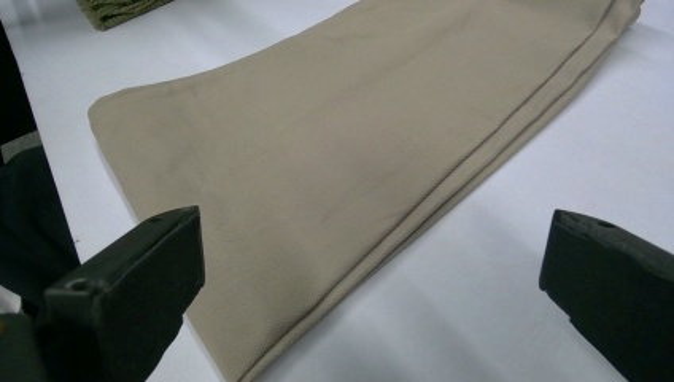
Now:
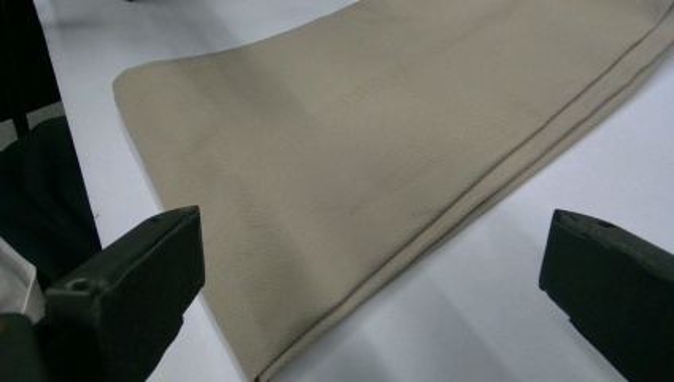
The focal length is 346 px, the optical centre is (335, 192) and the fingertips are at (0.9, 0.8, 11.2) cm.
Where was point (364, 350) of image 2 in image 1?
[340, 351]
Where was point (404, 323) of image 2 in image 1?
[376, 322]
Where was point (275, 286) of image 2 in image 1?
[251, 295]
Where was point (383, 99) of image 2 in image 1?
[349, 112]
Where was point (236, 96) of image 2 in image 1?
[209, 117]
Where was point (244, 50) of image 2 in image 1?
[215, 72]
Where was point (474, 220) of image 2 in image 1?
[437, 220]
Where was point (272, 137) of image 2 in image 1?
[245, 154]
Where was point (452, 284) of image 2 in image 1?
[426, 281]
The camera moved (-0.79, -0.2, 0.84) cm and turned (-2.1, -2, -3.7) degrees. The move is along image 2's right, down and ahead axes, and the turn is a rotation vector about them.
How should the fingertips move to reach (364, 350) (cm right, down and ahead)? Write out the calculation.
In image 1: (340, 351)
Lens distortion: small
Corrected for the turn = (340, 351) rotated by (2.1, 2, 3.7) degrees = (342, 336)
Shift in x = 342 − 364 = -22 px
Pixels from centre = 342 − 335 = 7 px
Depth = (focal length × move right − pixels from centre × move ahead) / shift = (346 × (-0.79) − 7 × 0.84) / (-22) = (-273.34 − 5.88) / (-22) = -279.22 / (-22) = 12.7 cm
Right of the camera = (x − centre x) × depth / focal length = (364 − 335) × 12.7 / 346 = 1.1 cm
Down from the camera = (y − centre y) × depth / focal length = (350 − 192) × 12.7 / 346 = 5.8 cm
From the fingertips = (right, down, depth) − fingertips = (1.1, 5.8, 12.7) − (0.9, 0.8, 11.2) = (0.2, 5.0, 1.5) cm
Would the fingertips close on that exact spot? no
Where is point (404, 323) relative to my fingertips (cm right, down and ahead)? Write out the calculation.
In image 1: (376, 322)
Lens distortion: small
Corrected for the turn = (376, 322) rotated by (2.1, 2, 3.7) degrees = (380, 311)
Shift in x = 380 − 404 = -24 px
Pixels from centre = 380 − 335 = 45 px
Depth = (focal length × move right − pixels from centre × move ahead) / shift = (346 × (-0.79) − 45 × 0.84) / (-24) = (-273.34 − 37.8) / (-24) = -311.14 / (-24) = 13.0 cm
Right of the camera = (x − centre x) × depth / focal length = (404 − 335) × 13.0 / 346 = 2.6 cm
Down from the camera = (y − centre y) × depth / focal length = (323 − 192) × 13.0 / 346 = 4.9 cm
From the fingertips = (right, down, depth) − fingertips = (2.6, 4.9, 13.0) − (0.9, 0.8, 11.2) = (1.7, 4.1, 1.8) cm
Would the fingertips close on that exact spot? no
